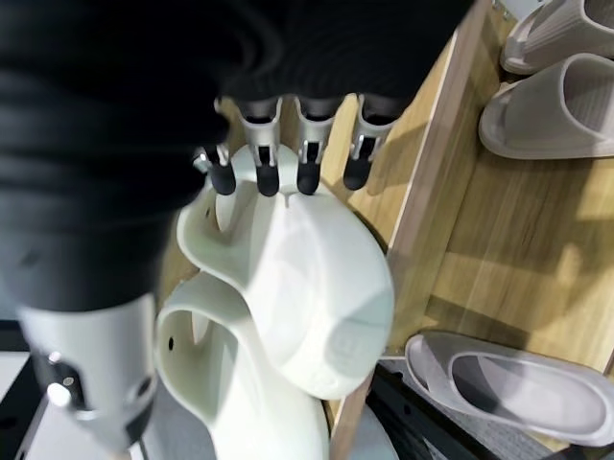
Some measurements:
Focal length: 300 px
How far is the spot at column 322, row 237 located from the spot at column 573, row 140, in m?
Just about 0.395 m.
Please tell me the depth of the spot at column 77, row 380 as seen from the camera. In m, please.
Looks like 0.070 m.
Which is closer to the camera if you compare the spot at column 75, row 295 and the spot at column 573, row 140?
the spot at column 75, row 295
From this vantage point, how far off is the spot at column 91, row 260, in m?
About 0.059 m from the camera.
